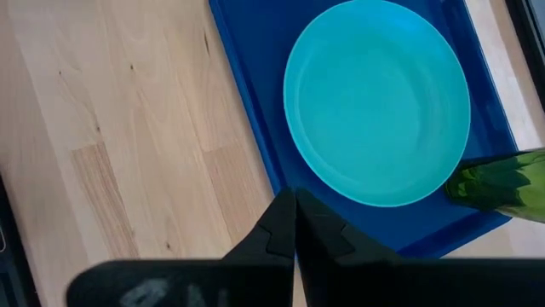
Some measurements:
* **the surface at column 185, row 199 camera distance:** 29.9 centimetres
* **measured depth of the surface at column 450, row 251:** 35.0 centimetres
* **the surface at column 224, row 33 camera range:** 31.1 centimetres
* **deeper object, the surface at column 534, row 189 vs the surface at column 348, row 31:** the surface at column 348, row 31
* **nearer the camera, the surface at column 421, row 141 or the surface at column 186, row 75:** the surface at column 186, row 75
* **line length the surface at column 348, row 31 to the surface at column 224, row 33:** 15.8 centimetres
